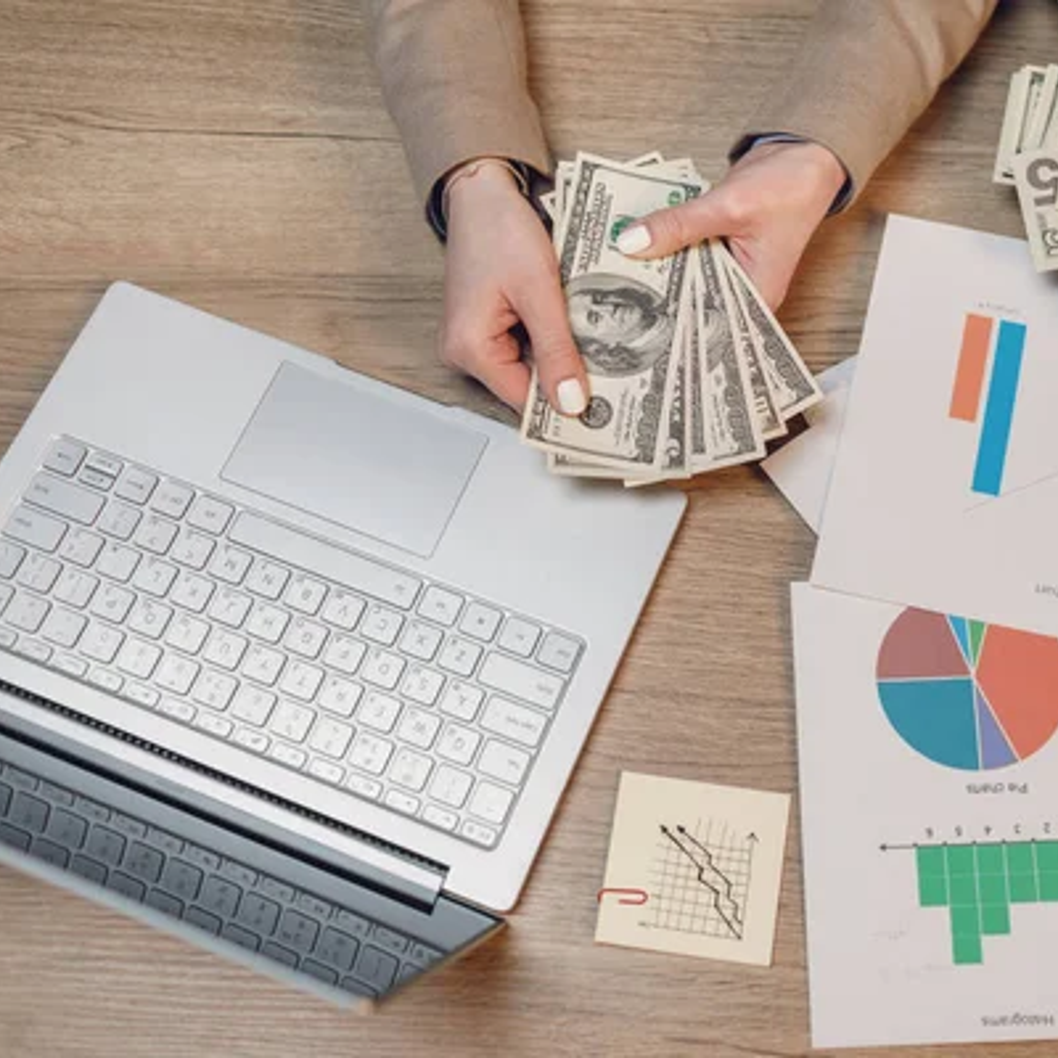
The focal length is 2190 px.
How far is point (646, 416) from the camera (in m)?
0.986
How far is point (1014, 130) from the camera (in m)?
1.051
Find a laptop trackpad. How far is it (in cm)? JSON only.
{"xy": [355, 458], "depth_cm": 98.7}
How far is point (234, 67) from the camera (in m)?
1.061
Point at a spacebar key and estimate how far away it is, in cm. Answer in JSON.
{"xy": [326, 559], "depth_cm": 96.9}
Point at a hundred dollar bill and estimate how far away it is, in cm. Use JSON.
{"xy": [614, 318], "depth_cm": 100.2}
